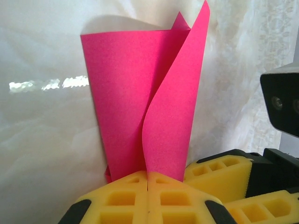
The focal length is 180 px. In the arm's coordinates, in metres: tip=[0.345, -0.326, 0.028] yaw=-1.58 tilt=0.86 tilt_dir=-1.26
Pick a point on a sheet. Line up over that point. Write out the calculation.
Sheet: pixel (172, 107)
Spot straight below the gripper: (133, 172)
Offset right in the picture ≈ 0.015 m
Offset up in the picture ≈ 0.036 m
Picture right, in the arm's axes = (cos(yaw), sin(yaw)) = (cos(-1.58), sin(-1.58)) = (-0.009, -1.000)
Picture up, in the arm's axes = (-sin(yaw), cos(yaw)) = (1.000, -0.009)
Move = offset right · picture right + offset up · picture up = 0.015 · (-0.009, -1.000) + 0.036 · (1.000, -0.009) = (0.036, -0.015) m
New position = tip + move = (0.345, -0.326) + (0.036, -0.015) = (0.381, -0.341) m
Length of the move = √(0.036² + (-0.015)²) = 0.039 m
Lined up before the move (within 0.02 m)? 0.039 ≥ 0.02, so no
